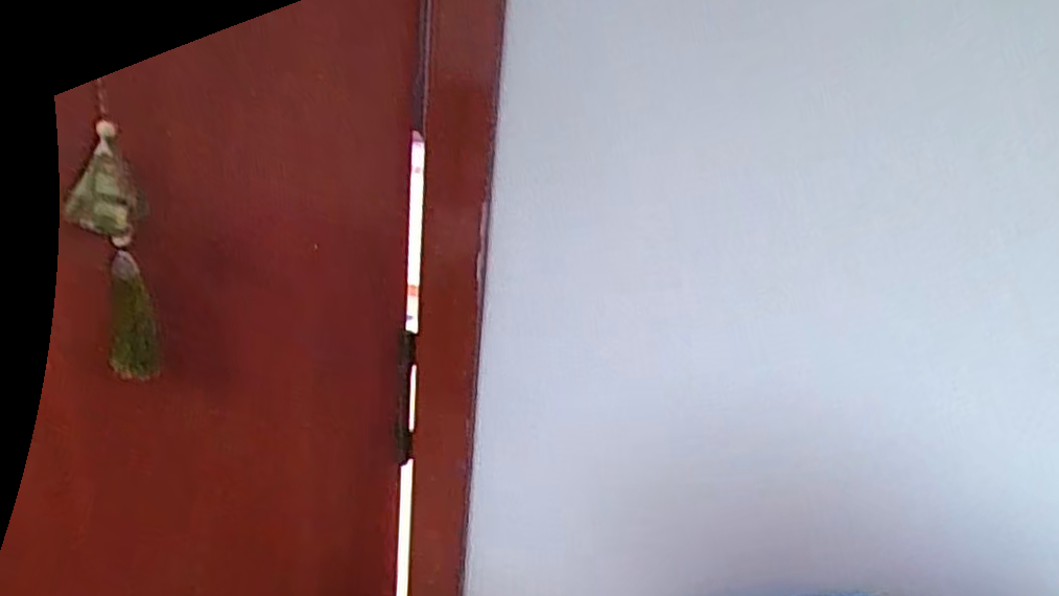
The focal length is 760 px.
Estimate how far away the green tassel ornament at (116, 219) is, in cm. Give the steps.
Edges: (89, 156), (156, 374)
Real span ≈ 14.8 cm
Apparent span = sqrt((156 - 89)^2 + (374 - 156)^2) = 228 px
Depth = focal length * real span / apparent span = 760 * 14.8 / 228 = 49.3 cm
